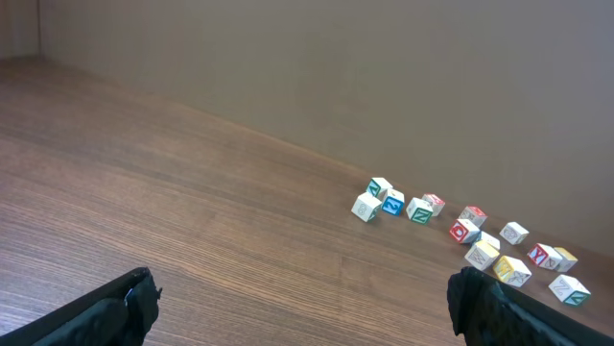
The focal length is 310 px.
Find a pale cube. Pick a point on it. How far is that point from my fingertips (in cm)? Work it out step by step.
Where the fingertips would meet: at (305, 284), depth: about 9.5 cm
Pale cube: at (570, 291), depth: about 46.0 cm
Forward = object depth - fingertip depth = 46.0 - 9.5 = 36.5 cm
Right of the fingertips: about 39.2 cm
Down from the fingertips: about 14.2 cm
Total distance = sqrt(forward^2 + right^2 + down^2) = sqrt(36.5^2 + 39.2^2 + 14.2^2) = 55.4 cm
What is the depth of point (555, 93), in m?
0.540
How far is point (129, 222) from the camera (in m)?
0.324
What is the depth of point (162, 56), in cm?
58.5
